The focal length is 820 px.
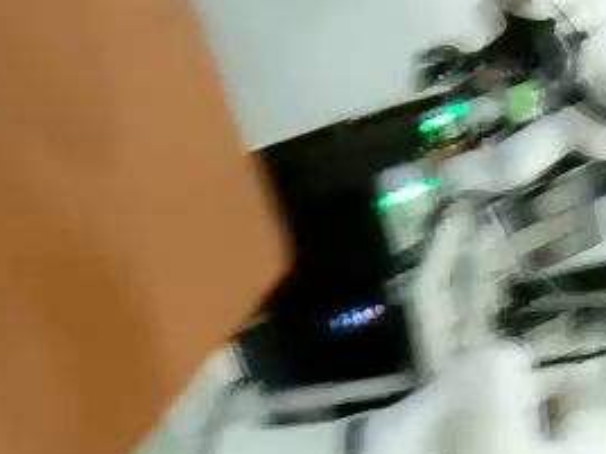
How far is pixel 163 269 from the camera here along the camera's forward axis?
81.2 centimetres

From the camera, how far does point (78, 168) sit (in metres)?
0.711

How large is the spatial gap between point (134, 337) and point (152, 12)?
39.6cm

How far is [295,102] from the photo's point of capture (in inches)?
69.29

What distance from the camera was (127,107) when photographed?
81.9 cm

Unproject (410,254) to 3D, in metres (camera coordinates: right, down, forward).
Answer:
(0.273, 0.067, 2.066)

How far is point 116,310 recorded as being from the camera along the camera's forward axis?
72.1 centimetres

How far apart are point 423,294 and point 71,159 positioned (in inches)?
57.13

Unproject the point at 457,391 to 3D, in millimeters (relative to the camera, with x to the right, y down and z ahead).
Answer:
(180, 186, 915)

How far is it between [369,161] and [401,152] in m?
0.126

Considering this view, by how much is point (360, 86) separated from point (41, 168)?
3.733 feet

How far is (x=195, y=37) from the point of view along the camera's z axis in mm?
1006

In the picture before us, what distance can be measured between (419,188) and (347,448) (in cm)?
117.8

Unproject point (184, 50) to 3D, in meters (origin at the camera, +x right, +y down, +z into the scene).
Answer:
(-0.140, -0.214, 0.969)

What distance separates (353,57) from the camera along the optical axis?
1706 mm

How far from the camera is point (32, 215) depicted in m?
0.637

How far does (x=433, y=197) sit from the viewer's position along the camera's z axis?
2082mm
